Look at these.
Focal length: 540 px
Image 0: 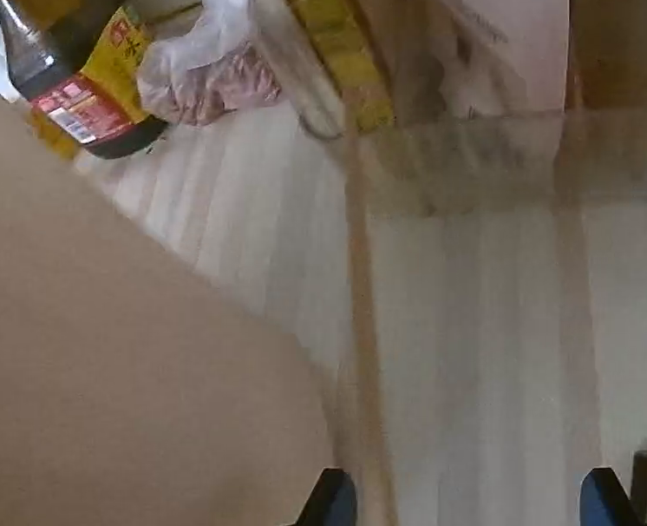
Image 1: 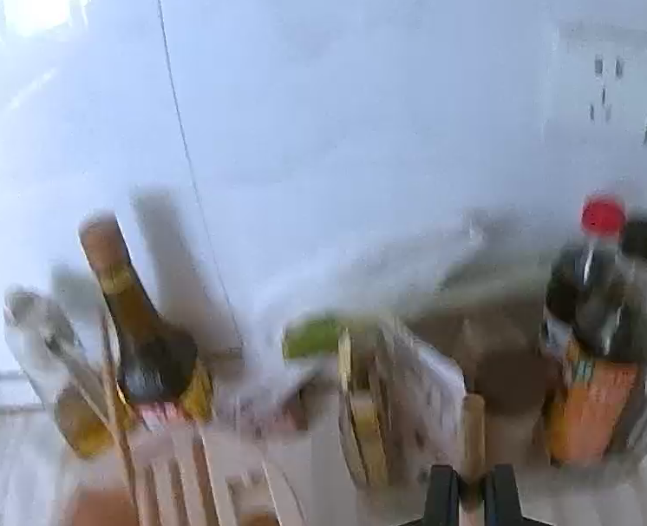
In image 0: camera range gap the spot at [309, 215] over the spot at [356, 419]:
5.3cm
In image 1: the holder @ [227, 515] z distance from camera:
22.7cm
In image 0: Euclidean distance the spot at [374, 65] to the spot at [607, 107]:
8.4cm
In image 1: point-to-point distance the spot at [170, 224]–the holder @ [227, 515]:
25.9cm
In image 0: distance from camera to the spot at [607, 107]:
16.6cm
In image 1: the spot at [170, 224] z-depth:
42.6cm
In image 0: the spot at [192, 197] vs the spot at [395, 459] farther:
The spot at [192, 197]
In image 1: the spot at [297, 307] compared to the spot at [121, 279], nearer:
The spot at [121, 279]
